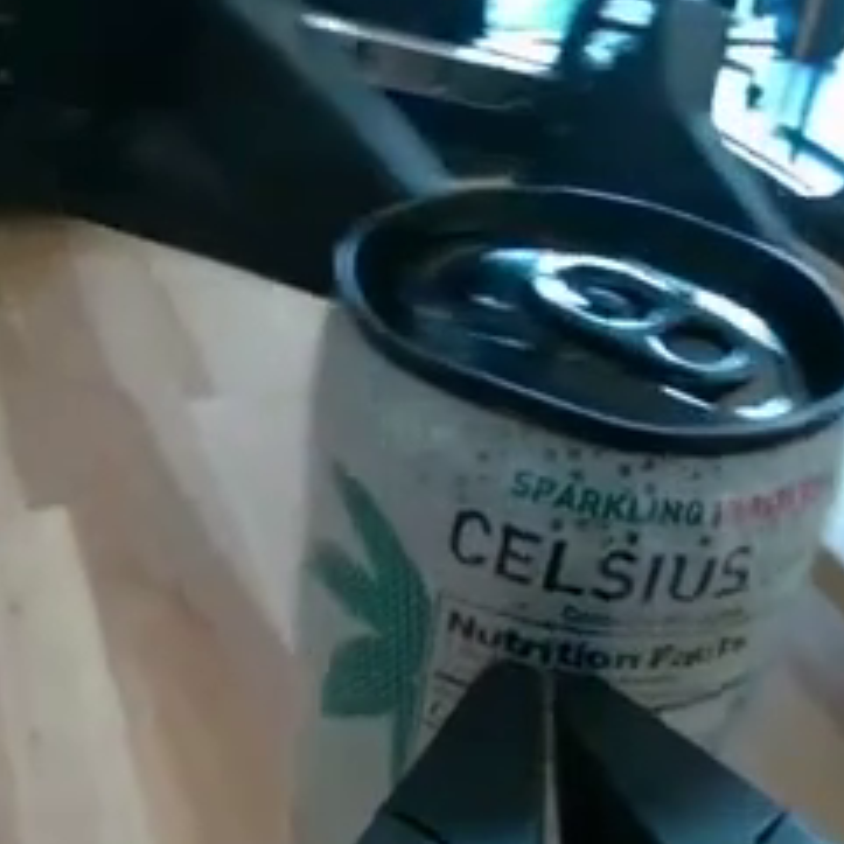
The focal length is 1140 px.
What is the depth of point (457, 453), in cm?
10.4
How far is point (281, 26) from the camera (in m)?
0.153
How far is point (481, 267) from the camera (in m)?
0.124
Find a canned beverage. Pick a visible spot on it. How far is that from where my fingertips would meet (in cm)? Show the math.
Where the fingertips would meet: at (573, 715), depth: about 10.9 cm
Canned beverage: at (593, 358), depth: about 11.4 cm
Forward = object depth - fingertip depth = 11.4 - 10.9 = 0.5 cm
Right of the fingertips: about 0.2 cm
Down from the fingertips: about -3.5 cm
Distance = sqrt(forward^2 + right^2 + down^2) = sqrt(0.5^2 + 0.2^2 + (-3.5)^2) = 3.5 cm
